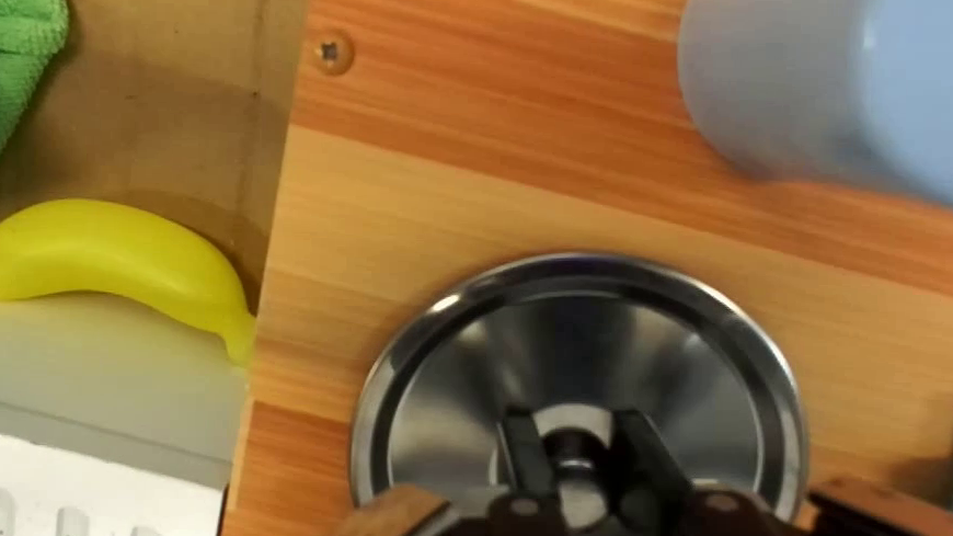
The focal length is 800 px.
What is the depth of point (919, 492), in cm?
17.7
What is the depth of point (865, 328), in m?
0.17
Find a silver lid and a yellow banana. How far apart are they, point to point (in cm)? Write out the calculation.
Silver lid: pixel (574, 337), depth ~ 16.7 cm
Yellow banana: pixel (78, 243), depth ~ 25.5 cm
Gap across the image ~ 14.8 cm
Depth gap = 25.5 - 16.7 = 8.8 cm
Distance = sqrt(gap across the image**2 + depth gap**2) = sqrt(14.8**2 + 8.8**2) = 17.2 cm
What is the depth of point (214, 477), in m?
0.20
